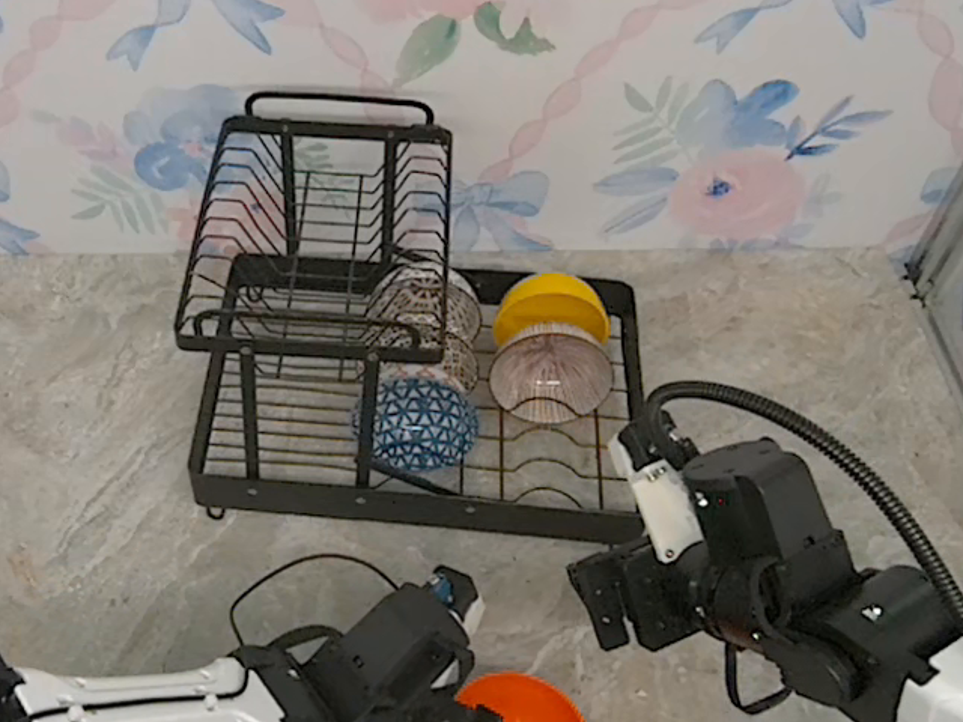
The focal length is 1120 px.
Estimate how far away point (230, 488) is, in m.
0.990
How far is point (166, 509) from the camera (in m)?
1.037
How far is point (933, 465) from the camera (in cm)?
107.5
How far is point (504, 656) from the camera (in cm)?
95.0
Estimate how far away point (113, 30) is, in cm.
104.6
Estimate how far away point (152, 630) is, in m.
0.959
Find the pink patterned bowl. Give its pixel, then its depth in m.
(551, 373), 1.098 m
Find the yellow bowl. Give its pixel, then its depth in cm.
(543, 298), 107.3 cm
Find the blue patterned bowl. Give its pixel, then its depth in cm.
(425, 426), 105.7 cm
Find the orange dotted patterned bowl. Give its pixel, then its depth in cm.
(443, 349), 84.3 cm
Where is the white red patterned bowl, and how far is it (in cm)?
(438, 318), 84.6 cm
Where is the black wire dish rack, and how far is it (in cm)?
(349, 370), 88.8 cm
